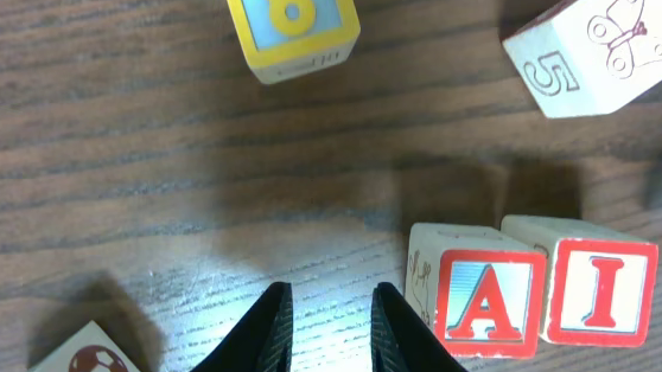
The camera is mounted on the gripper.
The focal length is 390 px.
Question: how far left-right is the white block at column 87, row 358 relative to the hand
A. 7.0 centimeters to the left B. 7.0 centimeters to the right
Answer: A

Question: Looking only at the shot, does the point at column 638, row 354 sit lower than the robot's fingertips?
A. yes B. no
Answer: A

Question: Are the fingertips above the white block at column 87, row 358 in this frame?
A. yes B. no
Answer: A

